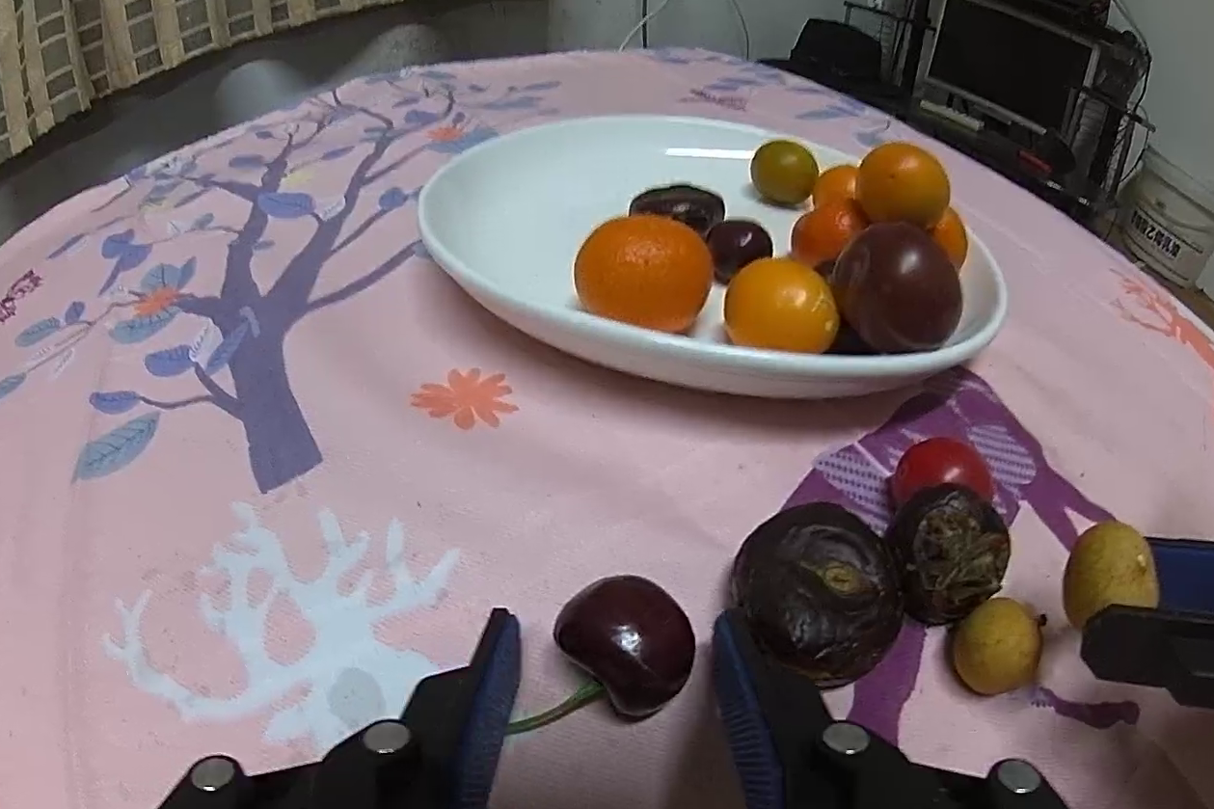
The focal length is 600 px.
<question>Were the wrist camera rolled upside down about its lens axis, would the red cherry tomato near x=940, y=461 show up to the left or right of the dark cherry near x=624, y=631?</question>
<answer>left</answer>
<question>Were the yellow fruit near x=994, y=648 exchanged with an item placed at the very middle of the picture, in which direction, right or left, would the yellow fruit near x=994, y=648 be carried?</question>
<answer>left</answer>
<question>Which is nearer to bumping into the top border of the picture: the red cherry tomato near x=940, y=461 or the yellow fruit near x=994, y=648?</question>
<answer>the red cherry tomato</answer>
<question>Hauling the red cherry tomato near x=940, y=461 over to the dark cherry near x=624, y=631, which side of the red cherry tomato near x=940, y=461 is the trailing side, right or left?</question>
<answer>right</answer>
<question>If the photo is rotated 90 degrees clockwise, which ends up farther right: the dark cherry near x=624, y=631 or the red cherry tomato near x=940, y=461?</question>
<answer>the red cherry tomato</answer>
